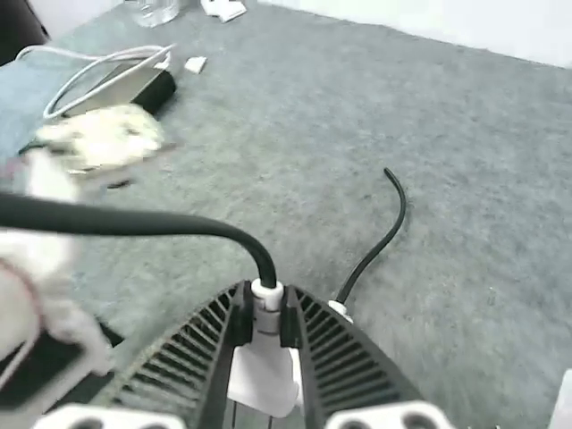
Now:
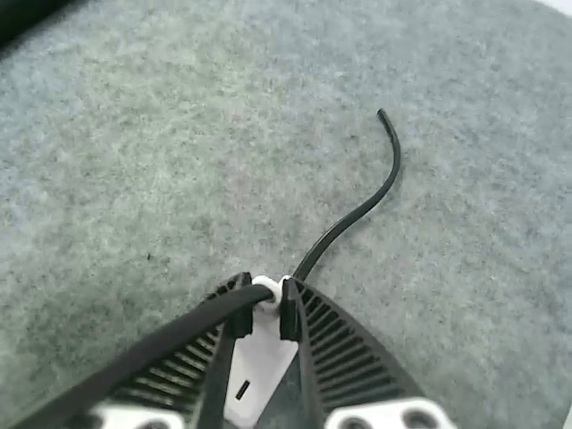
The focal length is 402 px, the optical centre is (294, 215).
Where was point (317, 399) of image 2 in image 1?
on the gripper
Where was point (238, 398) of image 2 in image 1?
hidden
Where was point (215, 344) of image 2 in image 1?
on the gripper
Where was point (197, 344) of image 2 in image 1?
on the gripper
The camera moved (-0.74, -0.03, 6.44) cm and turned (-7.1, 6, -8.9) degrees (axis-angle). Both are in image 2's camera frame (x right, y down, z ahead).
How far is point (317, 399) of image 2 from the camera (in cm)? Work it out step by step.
In image 1: it moves with the camera, so can't triangulate
Depth by eye ≈ 8.2 cm
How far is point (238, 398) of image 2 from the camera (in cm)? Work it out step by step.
In image 1: hidden, so can't triangulate
Depth by eye ≈ 15.0 cm
